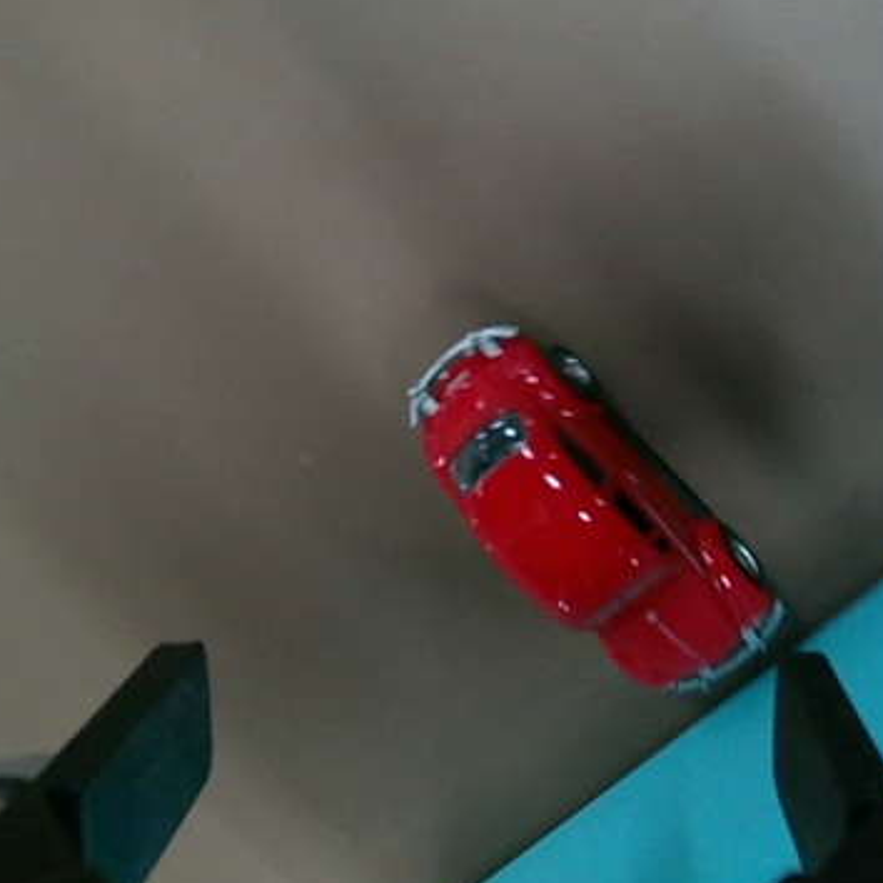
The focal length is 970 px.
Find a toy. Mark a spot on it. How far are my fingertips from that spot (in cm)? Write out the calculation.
Where the fingertips would meet: pixel (501, 674), depth ≈ 16.4 cm
Toy: pixel (562, 492), depth ≈ 22.5 cm
Ahead = object depth - fingertip depth = 22.5 - 16.4 = 6.1 cm
Right of the fingertips ≈ 1.0 cm
Down from the fingertips ≈ -2.0 cm
Total distance = sqrt(ahead^2 + right^2 + down^2) = sqrt(6.1^2 + 1.0^2 + (-2.0)^2) = 6.5 cm
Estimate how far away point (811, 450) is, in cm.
25.7
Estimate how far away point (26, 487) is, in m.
0.299
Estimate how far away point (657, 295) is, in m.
0.253
